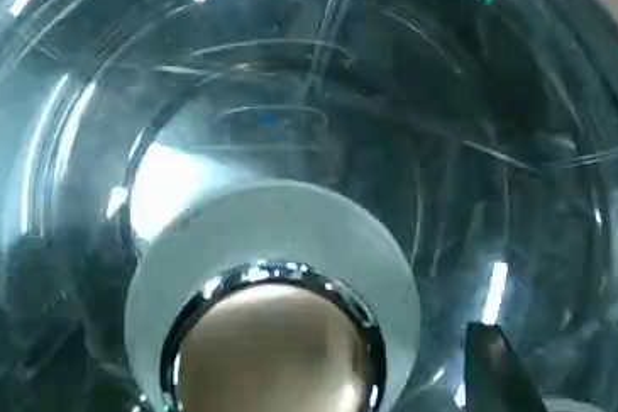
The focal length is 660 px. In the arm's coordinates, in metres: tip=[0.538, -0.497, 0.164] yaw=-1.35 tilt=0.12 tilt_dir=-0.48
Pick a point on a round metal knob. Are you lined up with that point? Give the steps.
Round metal knob: pixel (273, 368)
Going straight down, the gripper lands at: (279, 336)
Error right in the image ≈ -0.001 m
Error up in the image ≈ 0.004 m
Image right, in the arm's axes = (cos(yaw), sin(yaw)) = (cos(-1.35), sin(-1.35)) = (0.219, -0.976)
Image up, in the arm's axes = (-sin(yaw), cos(yaw)) = (0.976, 0.219)
Move = error right × image right + error up × image up = -0.001 × (0.219, -0.976) + 0.004 × (0.976, 0.219) = (0.004, 0.002) m
Target = tip + move = (0.538, -0.497) + (0.004, 0.002) = (0.542, -0.495) m
Distance to move = √(0.004² + 0.002²) = 0.004 m
Lined up (within 0.02 m)? 0.004 < 0.02, so yes
